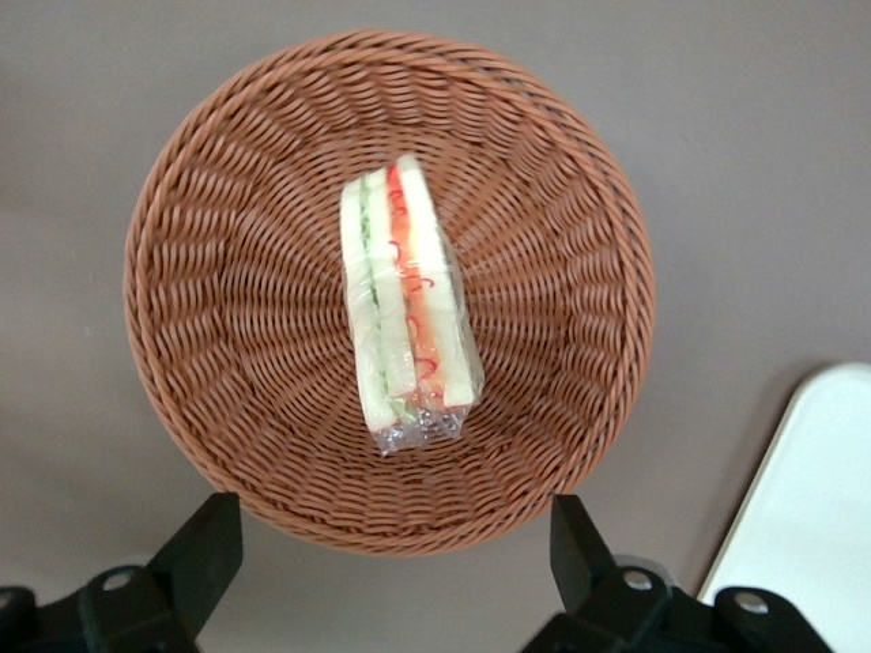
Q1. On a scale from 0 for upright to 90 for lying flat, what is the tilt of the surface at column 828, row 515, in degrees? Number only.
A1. 90

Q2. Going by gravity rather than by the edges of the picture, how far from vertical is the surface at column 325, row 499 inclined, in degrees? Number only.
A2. 38

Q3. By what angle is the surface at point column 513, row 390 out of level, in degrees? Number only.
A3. 8

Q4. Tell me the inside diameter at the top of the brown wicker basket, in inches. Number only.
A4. 11

